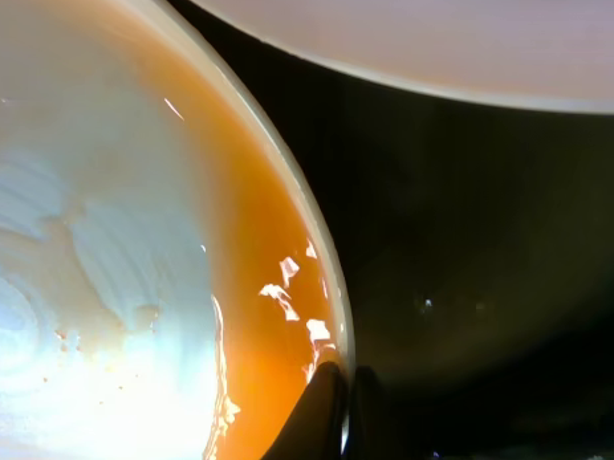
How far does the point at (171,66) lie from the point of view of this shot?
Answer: About 0.093 meters
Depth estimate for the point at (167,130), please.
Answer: About 0.098 meters
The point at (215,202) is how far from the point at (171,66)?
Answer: About 0.030 meters
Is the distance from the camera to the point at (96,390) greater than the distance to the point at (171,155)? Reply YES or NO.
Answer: YES
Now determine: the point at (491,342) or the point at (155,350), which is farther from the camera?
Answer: The point at (155,350)
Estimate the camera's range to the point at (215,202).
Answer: About 0.101 meters
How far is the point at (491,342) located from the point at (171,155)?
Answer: About 0.082 meters
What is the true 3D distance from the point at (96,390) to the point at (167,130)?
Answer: About 0.074 meters
